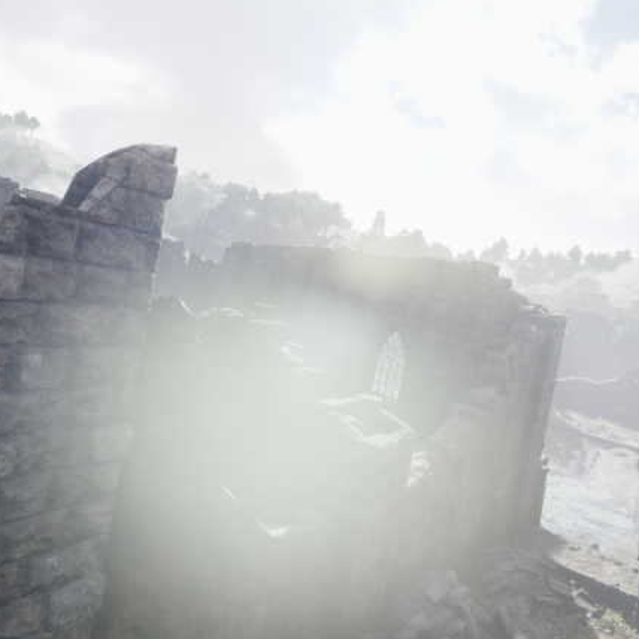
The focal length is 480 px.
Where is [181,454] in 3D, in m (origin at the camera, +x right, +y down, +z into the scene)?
(-1.53, 1.51, 5.59)

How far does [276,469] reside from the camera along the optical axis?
9806 millimetres

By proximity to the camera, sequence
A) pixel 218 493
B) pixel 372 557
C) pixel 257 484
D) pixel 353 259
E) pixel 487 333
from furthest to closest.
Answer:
1. pixel 353 259
2. pixel 487 333
3. pixel 257 484
4. pixel 372 557
5. pixel 218 493

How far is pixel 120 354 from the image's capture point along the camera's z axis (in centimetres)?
459

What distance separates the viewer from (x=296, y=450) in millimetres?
9521

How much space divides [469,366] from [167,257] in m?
17.6

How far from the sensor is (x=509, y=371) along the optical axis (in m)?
13.6

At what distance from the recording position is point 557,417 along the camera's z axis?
1727 inches

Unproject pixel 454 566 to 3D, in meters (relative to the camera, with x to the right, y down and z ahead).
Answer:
(3.46, 6.25, 12.24)

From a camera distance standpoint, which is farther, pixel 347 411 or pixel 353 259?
pixel 353 259

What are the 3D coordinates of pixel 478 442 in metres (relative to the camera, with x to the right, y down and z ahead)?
(4.27, 3.27, 12.64)

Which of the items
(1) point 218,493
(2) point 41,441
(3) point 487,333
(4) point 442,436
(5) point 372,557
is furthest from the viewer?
(3) point 487,333

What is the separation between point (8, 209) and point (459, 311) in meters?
15.8

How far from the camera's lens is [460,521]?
12285 millimetres

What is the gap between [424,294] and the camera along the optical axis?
60.9ft

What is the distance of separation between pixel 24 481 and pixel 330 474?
522cm

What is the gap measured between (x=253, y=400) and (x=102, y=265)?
6.49 metres

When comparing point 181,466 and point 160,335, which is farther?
point 181,466

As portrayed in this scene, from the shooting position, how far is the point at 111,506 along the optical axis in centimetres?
478

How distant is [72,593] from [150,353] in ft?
7.32

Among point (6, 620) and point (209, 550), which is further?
point (209, 550)

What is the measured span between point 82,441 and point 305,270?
739 inches

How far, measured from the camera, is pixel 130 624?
18.1 feet
